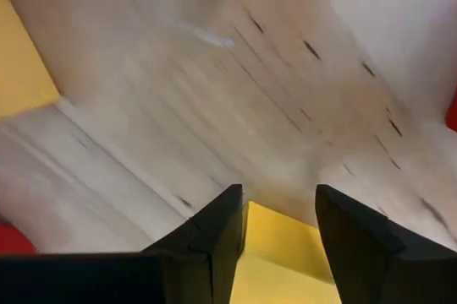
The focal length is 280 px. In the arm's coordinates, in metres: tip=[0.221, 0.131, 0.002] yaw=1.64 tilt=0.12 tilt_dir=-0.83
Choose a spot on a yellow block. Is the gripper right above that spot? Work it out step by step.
Yellow block: at (23, 89)
Where the gripper would land: (285, 185)
Offset right in the image ≈ -0.088 m
Offset up in the image ≈ 0.043 m
Image right, in the arm's axes = (cos(yaw), sin(yaw)) = (cos(1.64), sin(1.64)) = (-0.069, 0.998)
Image up, in the arm's axes = (-sin(yaw), cos(yaw)) = (-0.998, -0.069)
Move = offset right · image right + offset up · image up = -0.088 · (-0.069, 0.998) + 0.043 · (-0.998, -0.069) = (-0.037, -0.091) m
New position = tip + move = (0.221, 0.131) + (-0.037, -0.091) = (0.184, 0.040) m
Distance to move = √((-0.037)² + (-0.091)²) = 0.098 m
Lined up (within 0.02 m)? 0.098 ≥ 0.02, so no
